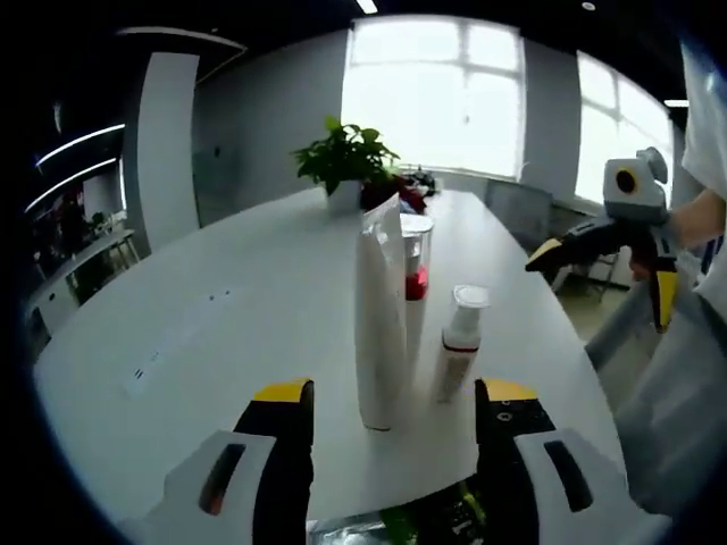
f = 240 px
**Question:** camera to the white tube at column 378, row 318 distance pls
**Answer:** 9.7 cm

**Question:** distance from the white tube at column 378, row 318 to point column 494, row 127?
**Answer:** 231.0 cm

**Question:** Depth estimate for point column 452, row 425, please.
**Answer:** 18.6 cm

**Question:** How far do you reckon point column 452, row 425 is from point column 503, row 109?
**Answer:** 237.0 cm

